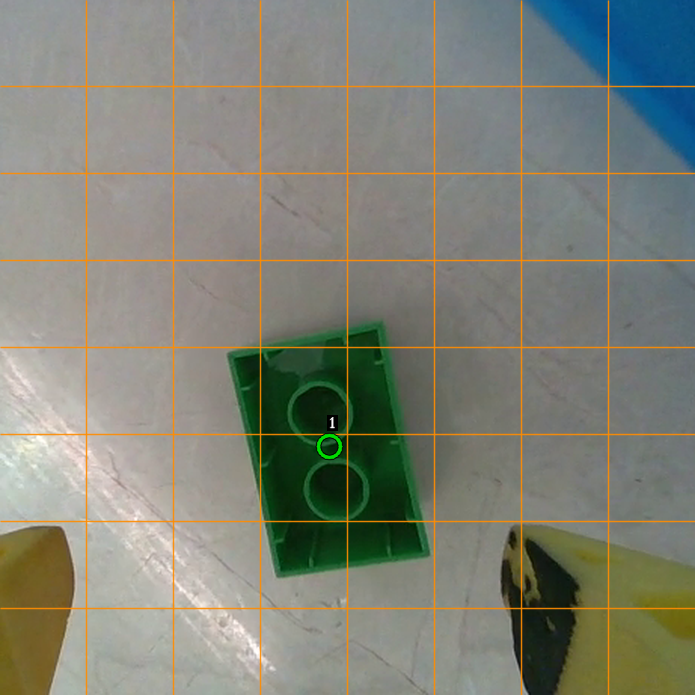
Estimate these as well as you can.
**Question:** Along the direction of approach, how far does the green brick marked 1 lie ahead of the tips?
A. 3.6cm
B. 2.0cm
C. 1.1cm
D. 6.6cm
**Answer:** A.

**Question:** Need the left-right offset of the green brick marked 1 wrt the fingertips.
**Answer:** 1.0cm right

